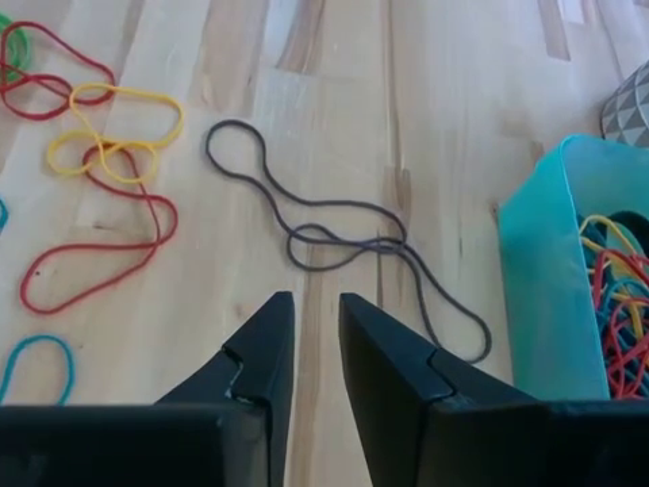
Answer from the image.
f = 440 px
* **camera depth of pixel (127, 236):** 23 cm
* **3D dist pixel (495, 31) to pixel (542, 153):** 12 cm
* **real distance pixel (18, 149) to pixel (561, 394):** 32 cm
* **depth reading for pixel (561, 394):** 22 cm
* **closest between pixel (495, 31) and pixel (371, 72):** Pixel (371, 72)
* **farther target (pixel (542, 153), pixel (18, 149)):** Pixel (542, 153)
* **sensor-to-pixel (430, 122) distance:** 33 cm
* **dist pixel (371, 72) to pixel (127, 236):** 21 cm
